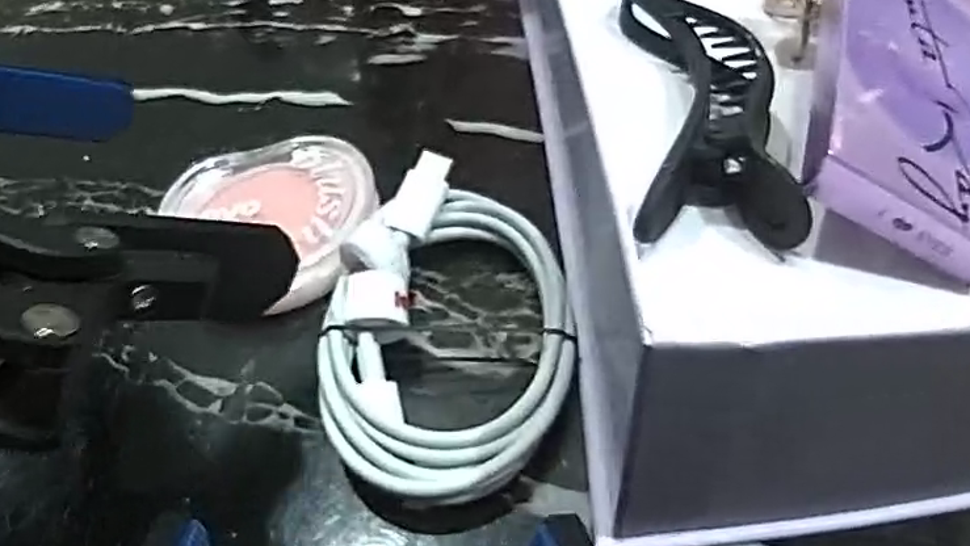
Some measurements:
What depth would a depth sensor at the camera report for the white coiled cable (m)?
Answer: 0.146 m
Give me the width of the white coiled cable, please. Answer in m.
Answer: 0.051 m
